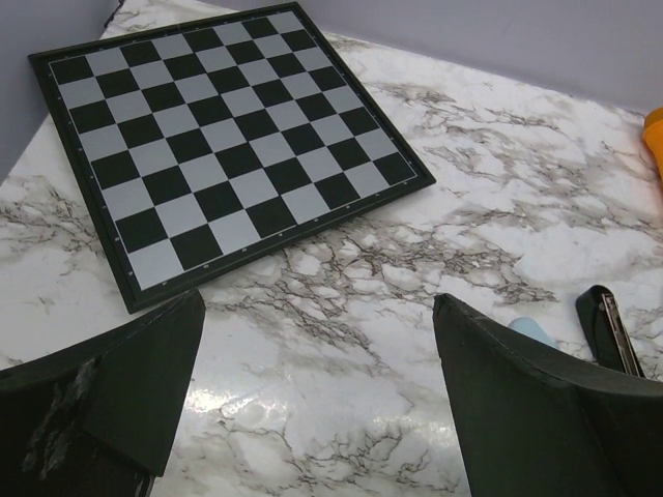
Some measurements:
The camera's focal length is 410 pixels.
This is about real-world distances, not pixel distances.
* **est. distance point (463, 148) to point (587, 238):** 6.8 inches
* **more remote of point (463, 148) and point (536, 338):** point (463, 148)
* **farther one between point (570, 31) and point (211, 274):** point (570, 31)
* **camera range to point (607, 320):** 14.8 inches
* **depth to point (587, 238):** 17.9 inches
